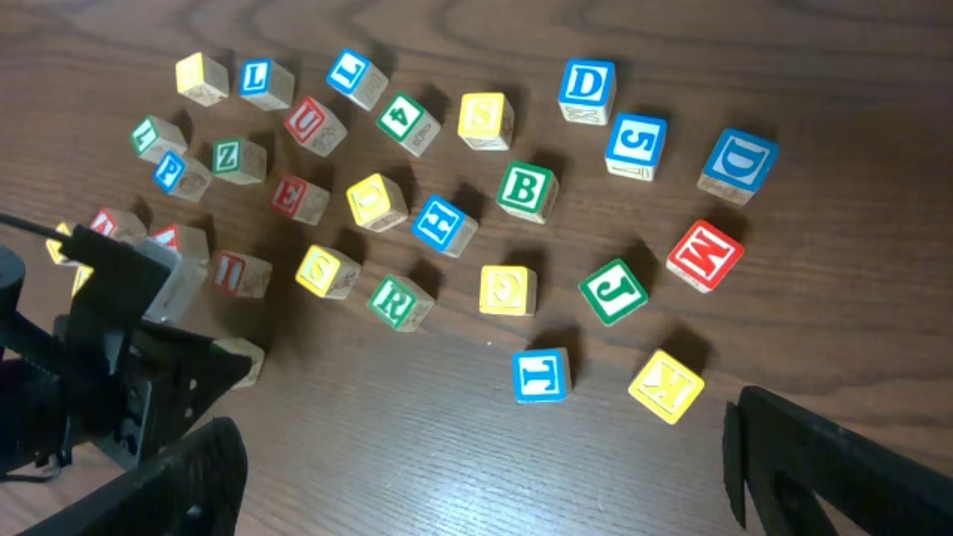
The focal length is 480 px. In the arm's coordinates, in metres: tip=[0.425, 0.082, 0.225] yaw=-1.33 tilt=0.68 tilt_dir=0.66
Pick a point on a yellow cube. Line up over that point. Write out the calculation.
Yellow cube: at (666, 386)
Going straight down, the gripper lands at: (585, 384)
Offset right in the image ≈ 0.048 m
Offset up in the image ≈ 0.001 m
Image right, in the arm's axes = (cos(yaw), sin(yaw)) = (cos(-1.33), sin(-1.33)) = (0.238, -0.971)
Image up, in the arm's axes = (-sin(yaw), cos(yaw)) = (0.971, 0.238)
Move = offset right · image right + offset up · image up = 0.048 · (0.238, -0.971) + 0.001 · (0.971, 0.238) = (0.012, -0.046) m
Goal = tip + move = (0.425, 0.082) + (0.012, -0.046) = (0.437, 0.036) m
Length of the move = √(0.012² + (-0.046)²) = 0.048 m
Already lined up (within 0.02 m)? 0.048 ≥ 0.02, so no
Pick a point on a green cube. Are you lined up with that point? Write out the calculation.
Green cube: at (527, 192)
Going straight down, the gripper lands at: (585, 384)
Offset right in the image ≈ -0.027 m
Offset up in the image ≈ 0.120 m
Image right, in the arm's axes = (cos(yaw), sin(yaw)) = (cos(-1.33), sin(-1.33)) = (0.238, -0.971)
Image up, in the arm's axes = (-sin(yaw), cos(yaw)) = (0.971, 0.238)
Move = offset right · image right + offset up · image up = -0.027 · (0.238, -0.971) + 0.120 · (0.971, 0.238) = (0.110, 0.055) m
Goal = tip + move = (0.425, 0.082) + (0.110, 0.055) = (0.535, 0.137) m
Length of the move = √(0.110² + 0.055²) = 0.123 m
Lined up (within 0.02 m)? 0.123 ≥ 0.02, so no
